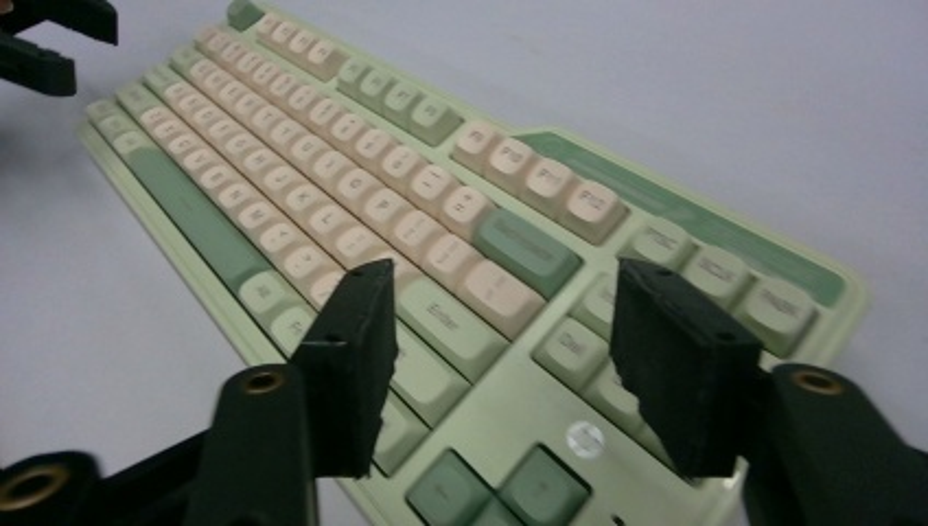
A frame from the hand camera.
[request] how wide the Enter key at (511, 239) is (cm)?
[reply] 1.8 cm
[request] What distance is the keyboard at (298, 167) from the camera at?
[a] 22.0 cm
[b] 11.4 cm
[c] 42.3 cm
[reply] [a]
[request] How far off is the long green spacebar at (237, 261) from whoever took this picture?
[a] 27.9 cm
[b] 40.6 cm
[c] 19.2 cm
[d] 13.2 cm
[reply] [c]
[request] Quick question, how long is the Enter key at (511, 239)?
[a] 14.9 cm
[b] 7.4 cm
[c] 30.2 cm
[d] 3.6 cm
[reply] [d]
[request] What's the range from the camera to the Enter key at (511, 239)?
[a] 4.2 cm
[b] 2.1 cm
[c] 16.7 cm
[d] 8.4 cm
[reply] [c]
